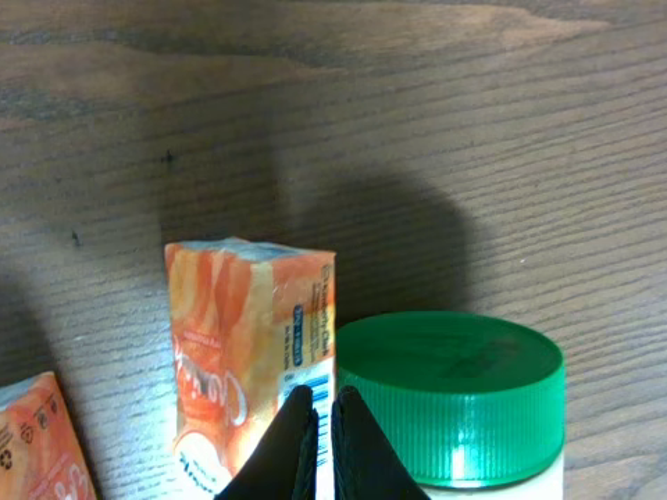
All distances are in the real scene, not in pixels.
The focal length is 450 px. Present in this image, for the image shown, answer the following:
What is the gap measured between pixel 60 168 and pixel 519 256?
0.16m

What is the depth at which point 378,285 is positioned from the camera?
0.16 meters

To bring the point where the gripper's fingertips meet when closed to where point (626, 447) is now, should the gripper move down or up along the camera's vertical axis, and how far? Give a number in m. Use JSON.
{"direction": "down", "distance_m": 0.051}

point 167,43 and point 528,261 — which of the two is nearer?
point 167,43

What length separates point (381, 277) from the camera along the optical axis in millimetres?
160

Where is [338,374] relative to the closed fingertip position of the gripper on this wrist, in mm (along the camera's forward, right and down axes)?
(22, 5, -2)

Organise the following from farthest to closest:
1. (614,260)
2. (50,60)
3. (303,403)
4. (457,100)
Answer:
(614,260)
(457,100)
(50,60)
(303,403)

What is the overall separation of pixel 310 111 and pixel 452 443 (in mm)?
105

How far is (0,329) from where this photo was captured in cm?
13.5

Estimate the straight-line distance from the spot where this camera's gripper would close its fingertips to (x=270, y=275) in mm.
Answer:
30

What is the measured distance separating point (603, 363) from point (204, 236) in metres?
0.17

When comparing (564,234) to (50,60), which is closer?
(50,60)

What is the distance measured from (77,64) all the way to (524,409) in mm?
152

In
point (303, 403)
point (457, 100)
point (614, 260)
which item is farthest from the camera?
point (614, 260)

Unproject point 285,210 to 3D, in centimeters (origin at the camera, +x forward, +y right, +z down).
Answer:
(14.9, -1.6, -1.3)

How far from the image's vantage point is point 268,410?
0.10 m

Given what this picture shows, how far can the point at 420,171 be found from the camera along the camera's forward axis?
0.16m

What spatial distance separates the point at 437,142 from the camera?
0.518 feet

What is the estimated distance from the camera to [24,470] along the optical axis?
111 millimetres

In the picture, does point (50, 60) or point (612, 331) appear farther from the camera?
point (612, 331)

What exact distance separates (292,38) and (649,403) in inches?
8.12

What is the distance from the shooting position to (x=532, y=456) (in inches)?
4.15

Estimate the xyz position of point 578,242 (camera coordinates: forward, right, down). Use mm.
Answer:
(176, 94, -3)

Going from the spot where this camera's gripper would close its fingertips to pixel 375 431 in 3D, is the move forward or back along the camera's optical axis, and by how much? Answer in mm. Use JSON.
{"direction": "back", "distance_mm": 22}

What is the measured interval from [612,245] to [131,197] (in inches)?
7.00

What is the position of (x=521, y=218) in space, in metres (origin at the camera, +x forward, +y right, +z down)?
(0.169, 0.070, -0.012)

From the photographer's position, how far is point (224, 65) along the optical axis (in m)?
0.14
